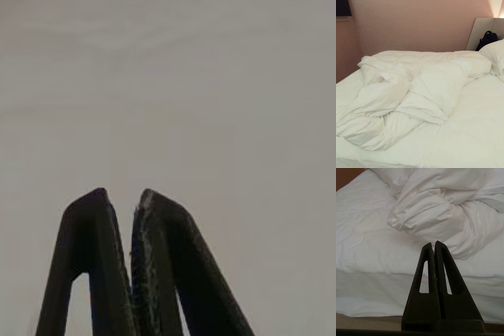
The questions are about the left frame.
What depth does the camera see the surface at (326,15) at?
746 mm
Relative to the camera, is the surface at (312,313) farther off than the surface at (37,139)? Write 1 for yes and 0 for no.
0
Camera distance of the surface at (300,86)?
638 mm
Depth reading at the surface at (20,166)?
527 mm
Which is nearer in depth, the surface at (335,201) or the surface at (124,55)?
the surface at (335,201)
